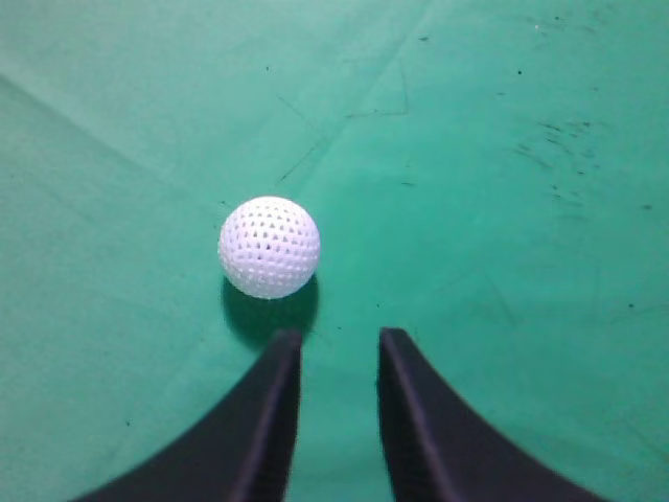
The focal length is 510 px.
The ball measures 0.04 meters across.
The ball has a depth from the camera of 0.18 meters.
